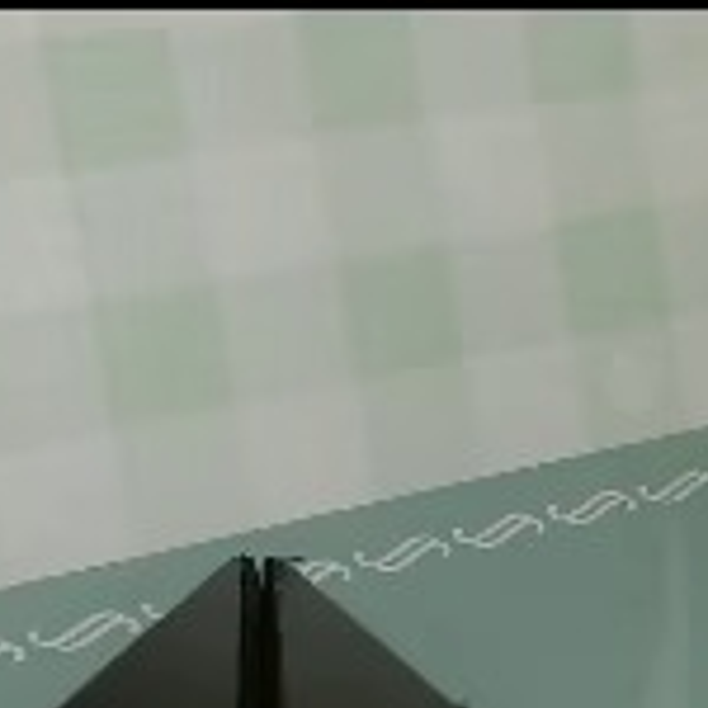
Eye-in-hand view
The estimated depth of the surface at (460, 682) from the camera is 37.5 cm.
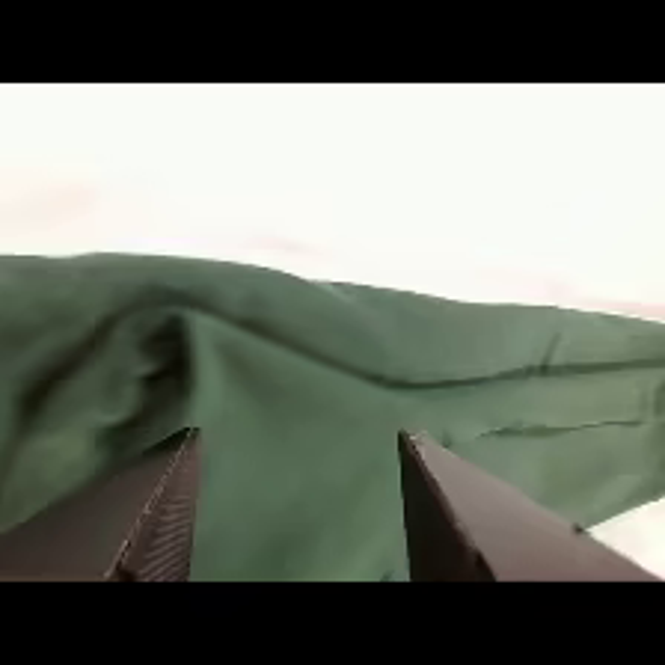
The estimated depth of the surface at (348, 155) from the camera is 26.8 cm.
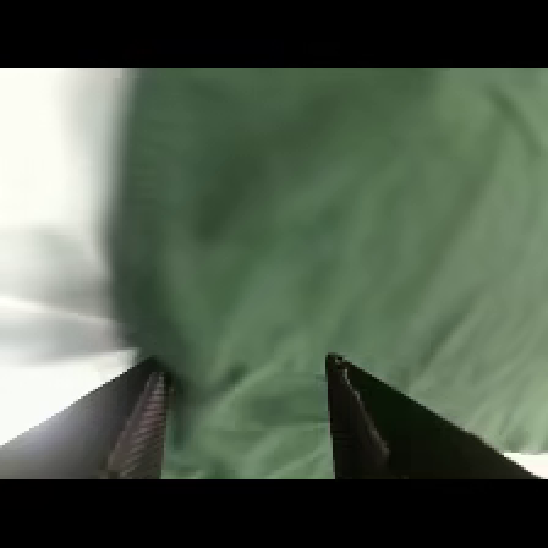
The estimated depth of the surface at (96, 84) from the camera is 12.5 cm.
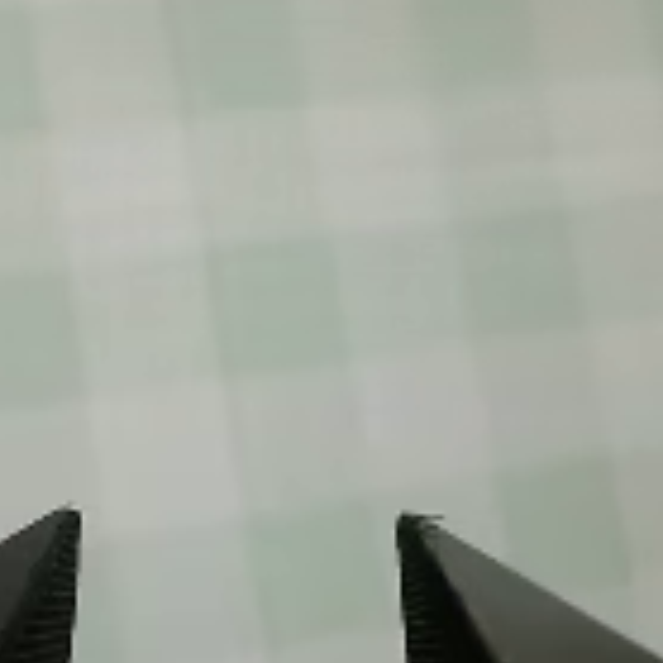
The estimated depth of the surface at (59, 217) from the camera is 33.1 cm.
